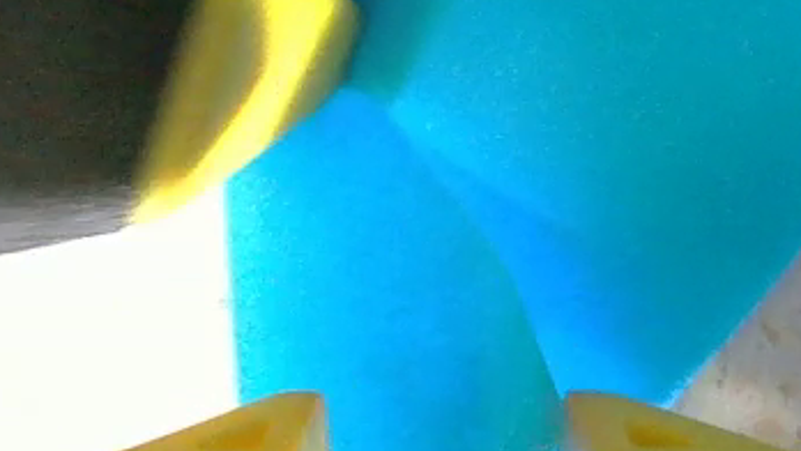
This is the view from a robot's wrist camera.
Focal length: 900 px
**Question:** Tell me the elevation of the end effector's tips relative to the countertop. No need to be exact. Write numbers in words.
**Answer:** three centimetres

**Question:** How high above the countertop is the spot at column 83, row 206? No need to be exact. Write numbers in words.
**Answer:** four centimetres

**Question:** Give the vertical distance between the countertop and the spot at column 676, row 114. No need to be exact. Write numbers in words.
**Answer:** zero centimetres

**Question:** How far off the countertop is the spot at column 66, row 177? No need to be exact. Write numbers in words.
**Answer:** five centimetres

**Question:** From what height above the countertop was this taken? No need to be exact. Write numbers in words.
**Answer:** eleven centimetres

